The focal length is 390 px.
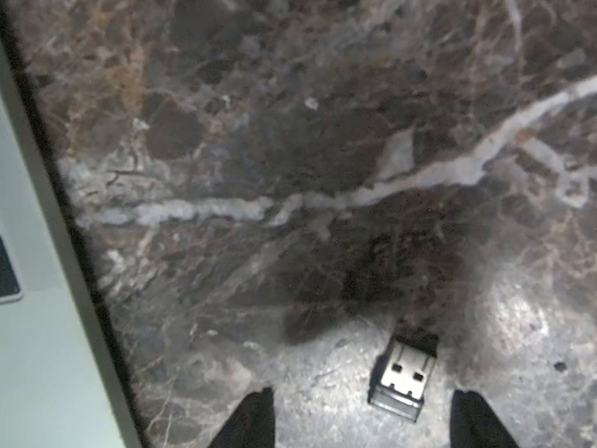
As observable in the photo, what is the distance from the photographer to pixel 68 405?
12.8cm

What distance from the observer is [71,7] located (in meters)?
0.104

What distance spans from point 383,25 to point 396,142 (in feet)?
0.085

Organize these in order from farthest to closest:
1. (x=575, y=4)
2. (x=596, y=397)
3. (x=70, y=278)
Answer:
(x=70, y=278)
(x=596, y=397)
(x=575, y=4)

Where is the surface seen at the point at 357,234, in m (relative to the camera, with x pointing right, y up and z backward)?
(0.016, -0.002, -0.101)

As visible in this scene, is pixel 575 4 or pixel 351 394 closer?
pixel 575 4

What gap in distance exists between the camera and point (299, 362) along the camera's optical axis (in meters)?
0.116

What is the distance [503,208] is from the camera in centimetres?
9.0

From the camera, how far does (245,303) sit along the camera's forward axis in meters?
0.115

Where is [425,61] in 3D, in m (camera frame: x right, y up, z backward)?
(0.030, 0.036, -0.085)

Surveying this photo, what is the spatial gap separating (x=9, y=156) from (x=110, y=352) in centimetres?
5.9

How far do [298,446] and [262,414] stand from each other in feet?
0.142

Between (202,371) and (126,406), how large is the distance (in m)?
0.025

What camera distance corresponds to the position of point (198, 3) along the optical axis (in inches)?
3.74

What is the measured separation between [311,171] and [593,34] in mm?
71

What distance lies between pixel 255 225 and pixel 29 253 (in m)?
0.060

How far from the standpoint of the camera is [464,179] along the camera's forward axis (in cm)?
9.0

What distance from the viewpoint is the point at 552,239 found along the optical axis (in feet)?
0.291

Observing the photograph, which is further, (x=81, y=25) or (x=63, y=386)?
(x=63, y=386)

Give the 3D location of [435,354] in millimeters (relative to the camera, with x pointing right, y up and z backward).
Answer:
(37, -32, -103)

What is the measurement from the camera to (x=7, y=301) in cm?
12.4

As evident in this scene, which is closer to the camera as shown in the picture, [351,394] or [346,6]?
[346,6]

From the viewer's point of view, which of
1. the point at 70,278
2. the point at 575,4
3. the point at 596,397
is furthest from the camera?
the point at 70,278
